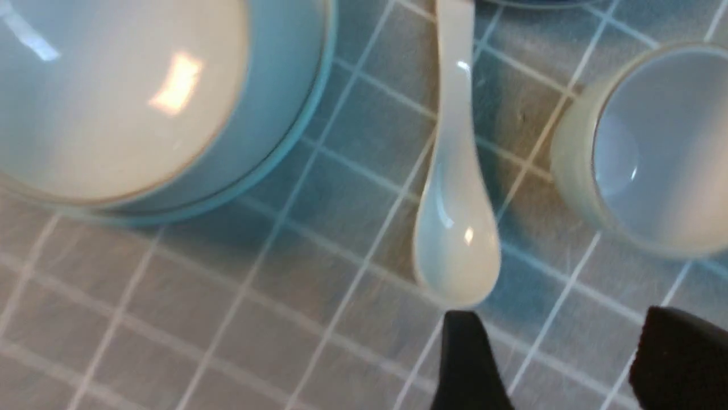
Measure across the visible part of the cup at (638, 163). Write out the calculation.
Physical size ≈ 6.8 cm
Edge pixels: (638, 54), (638, 247)
Size in the image = 247 - 54 = 193 px
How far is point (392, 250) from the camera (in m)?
0.26
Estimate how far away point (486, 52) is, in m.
0.25
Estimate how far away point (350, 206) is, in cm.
25.6
